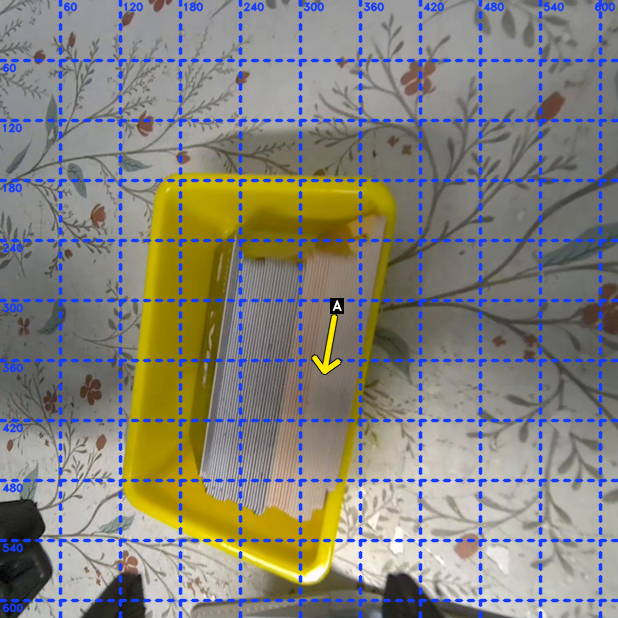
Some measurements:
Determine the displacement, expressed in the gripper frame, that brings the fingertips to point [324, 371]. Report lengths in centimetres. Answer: 2.1 cm to the right, 2.3 cm up and 5.8 cm forward
